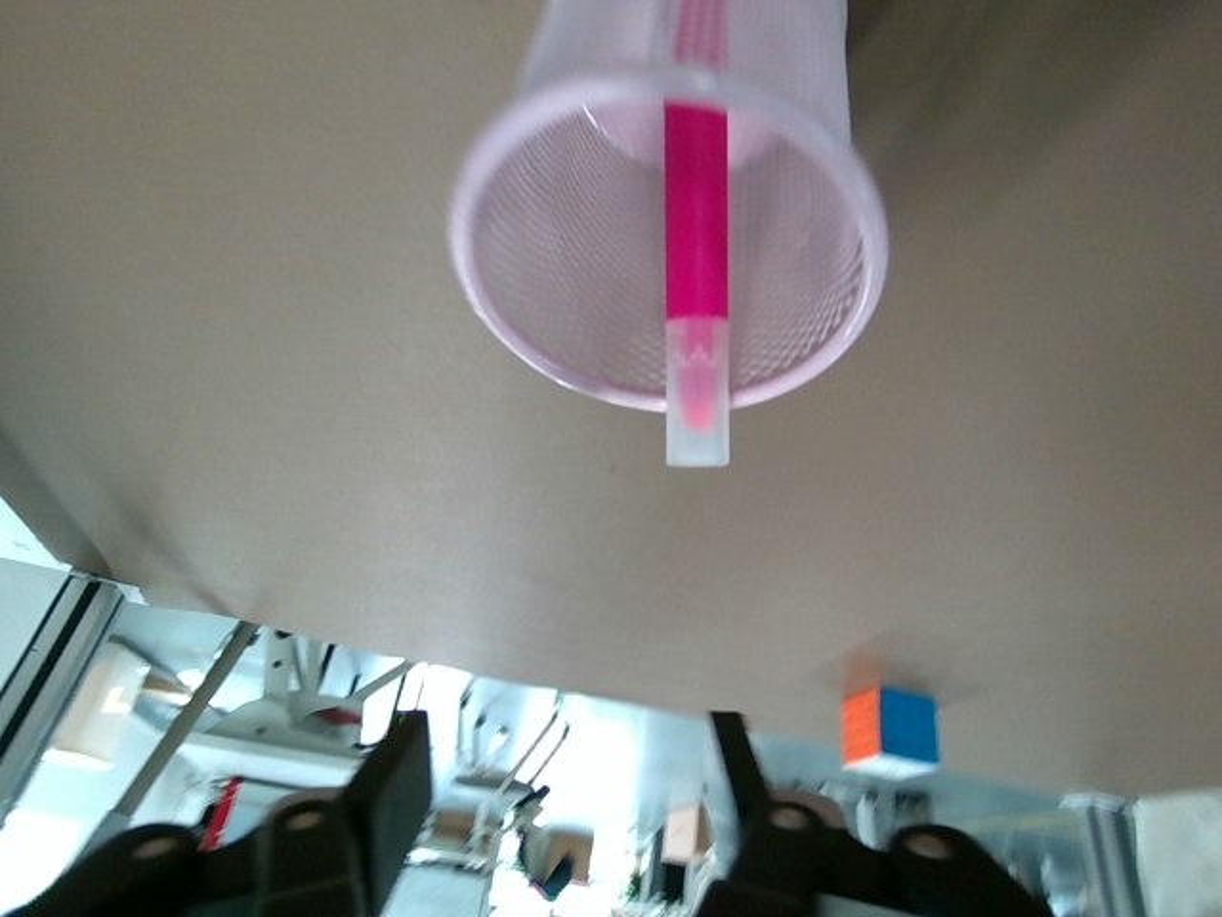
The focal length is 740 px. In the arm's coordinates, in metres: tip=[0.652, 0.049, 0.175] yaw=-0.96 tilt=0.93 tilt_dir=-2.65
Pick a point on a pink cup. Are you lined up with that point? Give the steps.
Pink cup: pixel (501, 325)
Spot straight below the gripper: (661, 231)
Gap right in the picture ≈ -0.026 m
Gap up in the picture ≈ 0.051 m (as if seen from straight overhead; perspective puts the point's pixel below the landing spot)
Picture right, in the arm's axes = (cos(yaw), sin(yaw)) = (cos(-0.96), sin(-0.96)) = (0.574, -0.819)
Picture up, in the arm's axes = (-sin(yaw), cos(yaw)) = (0.819, 0.574)
Move = gap right × picture right + gap up × picture up = -0.026 × (0.574, -0.819) + 0.051 × (0.819, 0.574) = (0.027, 0.051) m
New position = tip + move = (0.652, 0.049) + (0.027, 0.051) = (0.679, 0.100) m
Length of the move = √(0.027² + 0.051²) = 0.058 m
Lined up (within 0.02 m)? 0.058 ≥ 0.02, so no
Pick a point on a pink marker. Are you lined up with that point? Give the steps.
Pink marker: pixel (697, 213)
Spot straight below the gripper: (661, 231)
Gap right in the picture ≈ 0.014 m
Gap up in the picture ≈ 0.060 m
Picture right, in the arm's axes = (cos(yaw), sin(yaw)) = (cos(-0.96), sin(-0.96)) = (0.574, -0.819)
Picture up, in the arm's axes = (-sin(yaw), cos(yaw)) = (0.819, 0.574)
Move = gap right × picture right + gap up × picture up = 0.014 × (0.574, -0.819) + 0.060 × (0.819, 0.574) = (0.057, 0.023) m
New position = tip + move = (0.652, 0.049) + (0.057, 0.023) = (0.709, 0.072) m
Length of the move = √(0.057² + 0.023²) = 0.061 m
Lined up (within 0.02 m)? 0.061 ≥ 0.02, so no
